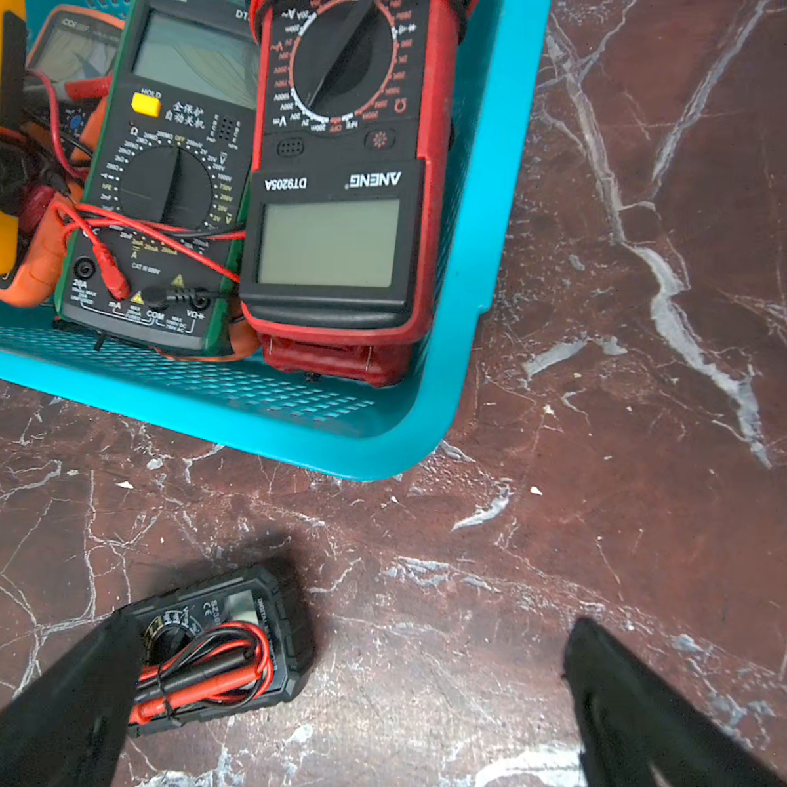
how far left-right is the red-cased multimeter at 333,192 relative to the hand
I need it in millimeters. 6 to the left
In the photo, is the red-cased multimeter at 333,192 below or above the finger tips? above
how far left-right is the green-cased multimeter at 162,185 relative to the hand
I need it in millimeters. 91 to the left
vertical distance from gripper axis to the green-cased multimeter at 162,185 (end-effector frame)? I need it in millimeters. 74 up
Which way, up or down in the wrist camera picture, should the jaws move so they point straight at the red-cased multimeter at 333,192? up
